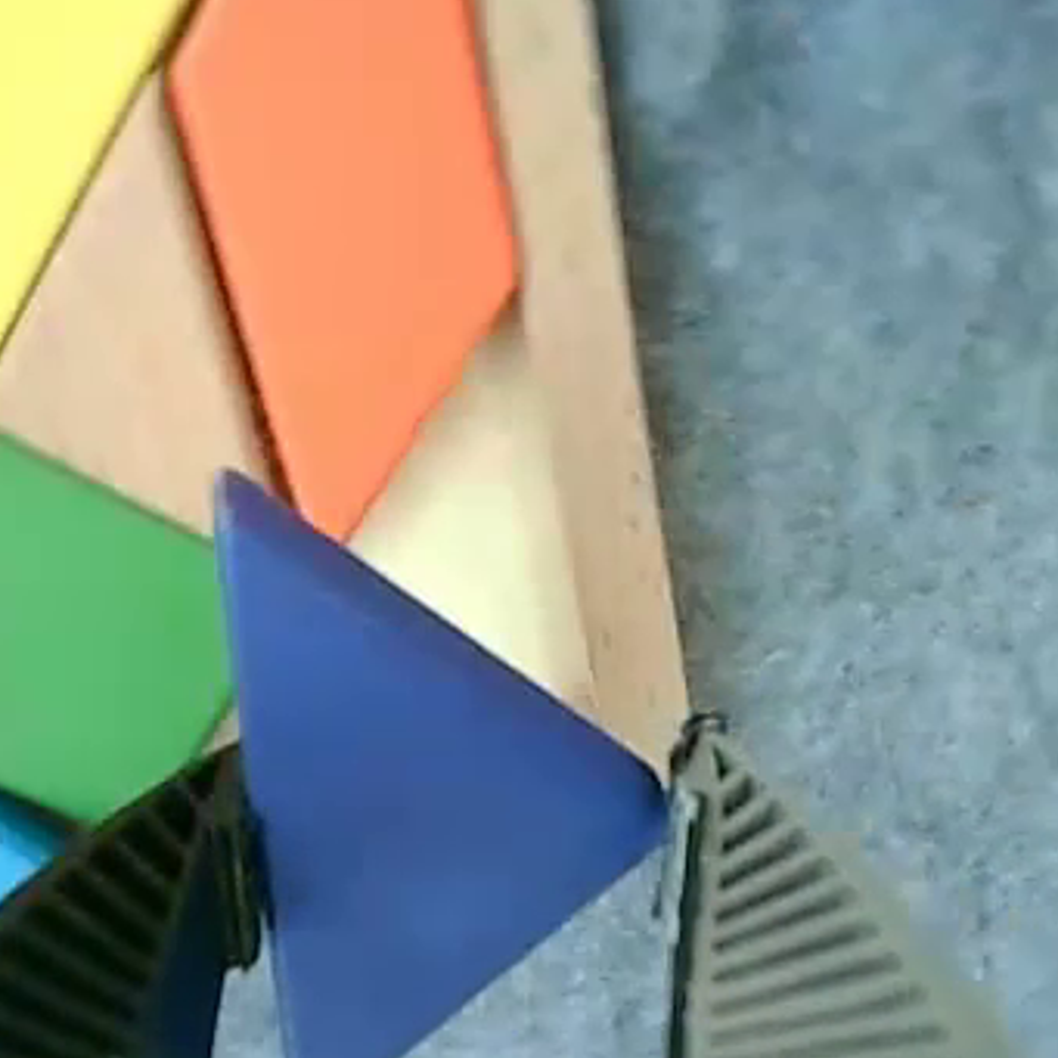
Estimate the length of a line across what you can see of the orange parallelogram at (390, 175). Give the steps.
Real span: about 2.6 cm
Opposite edges: (201, 211), (500, 155)
Span in the image = sqrt((500 - 201)^2 + (211 - 155)^2) = 304 px
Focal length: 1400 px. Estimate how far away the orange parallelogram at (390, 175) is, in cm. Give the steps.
Depth = focal length * real span / span in the image = 1400 * 2.6 / 304 = 12.0 cm
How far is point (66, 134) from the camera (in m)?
0.117
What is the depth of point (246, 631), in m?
0.107
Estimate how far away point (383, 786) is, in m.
0.115
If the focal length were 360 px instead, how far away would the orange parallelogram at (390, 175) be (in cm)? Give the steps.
Depth = focal length * real span / span in the image = 360 * 2.6 / 304 = 3.1 cm
